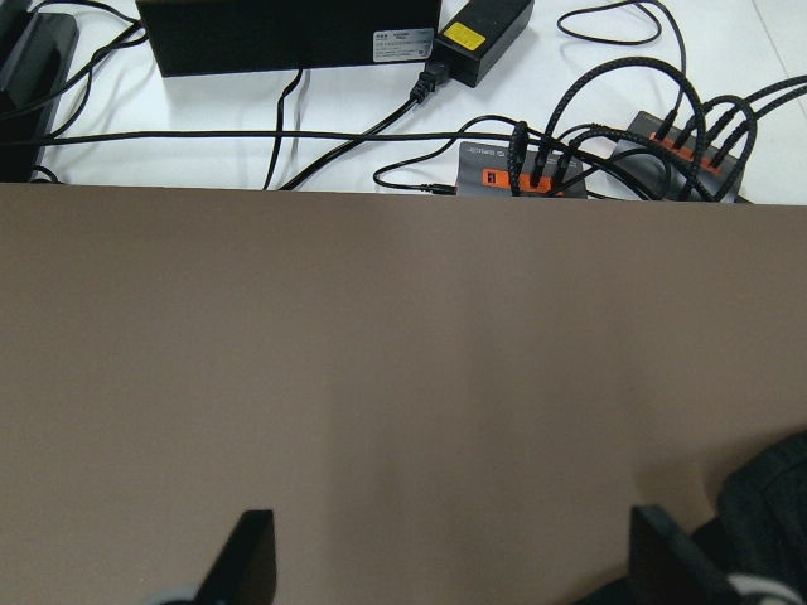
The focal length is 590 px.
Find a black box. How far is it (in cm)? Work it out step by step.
Position in the image: (199, 37)
Opposite edges: (150, 38), (433, 38)
Apparent span = 433 − 150 = 283 px
Actual span ≈ 21.9 cm
Distance = focal length × actual span ÷ apparent span = 590 × 21.9 ÷ 283 = 45.7 cm
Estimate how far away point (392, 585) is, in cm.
24.8
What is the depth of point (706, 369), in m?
0.315
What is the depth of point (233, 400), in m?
0.286
